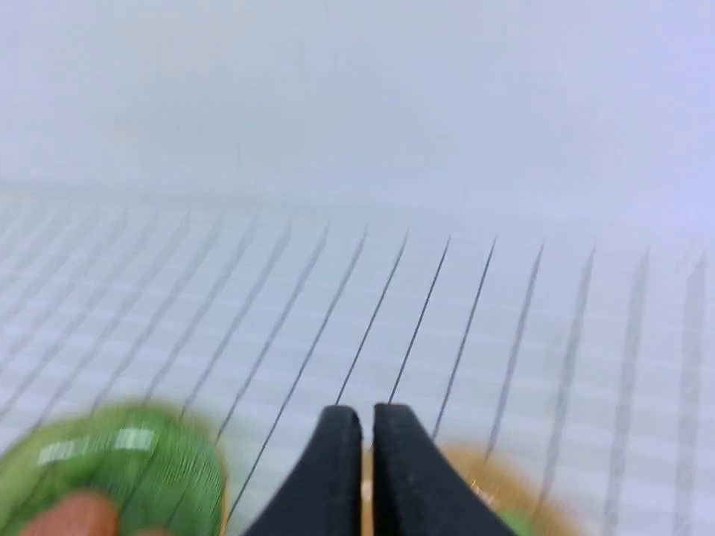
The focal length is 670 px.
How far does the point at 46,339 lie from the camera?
29.88 inches

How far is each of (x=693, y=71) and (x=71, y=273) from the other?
2.340ft

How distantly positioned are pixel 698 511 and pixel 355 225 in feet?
1.47

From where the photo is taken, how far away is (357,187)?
756mm

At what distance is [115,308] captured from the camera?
779 millimetres

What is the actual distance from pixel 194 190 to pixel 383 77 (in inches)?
12.31

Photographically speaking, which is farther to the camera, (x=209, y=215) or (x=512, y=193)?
(x=209, y=215)

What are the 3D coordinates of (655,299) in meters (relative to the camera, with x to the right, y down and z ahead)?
(0.286, 0.031, 0.657)

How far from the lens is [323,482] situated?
8.8cm

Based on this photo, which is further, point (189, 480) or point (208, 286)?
point (208, 286)

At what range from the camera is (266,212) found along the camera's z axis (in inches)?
32.62

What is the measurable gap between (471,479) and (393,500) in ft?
1.46

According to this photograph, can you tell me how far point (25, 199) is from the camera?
0.99 meters

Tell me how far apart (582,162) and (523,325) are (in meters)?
0.16

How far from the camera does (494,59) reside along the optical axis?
607 mm

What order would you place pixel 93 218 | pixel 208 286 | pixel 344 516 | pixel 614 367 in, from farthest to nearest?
pixel 93 218 > pixel 208 286 > pixel 614 367 > pixel 344 516

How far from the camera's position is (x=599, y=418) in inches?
22.49

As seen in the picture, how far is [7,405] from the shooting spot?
689 millimetres

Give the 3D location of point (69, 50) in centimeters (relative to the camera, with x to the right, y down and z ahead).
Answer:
(-32.6, -24.7, 76.6)

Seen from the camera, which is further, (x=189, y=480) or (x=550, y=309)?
(x=550, y=309)

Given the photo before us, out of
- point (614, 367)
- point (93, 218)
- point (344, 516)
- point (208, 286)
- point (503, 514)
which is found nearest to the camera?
point (344, 516)

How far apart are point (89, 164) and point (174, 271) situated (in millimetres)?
203

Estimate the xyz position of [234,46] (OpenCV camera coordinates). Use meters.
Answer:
(-0.124, -0.224, 0.687)
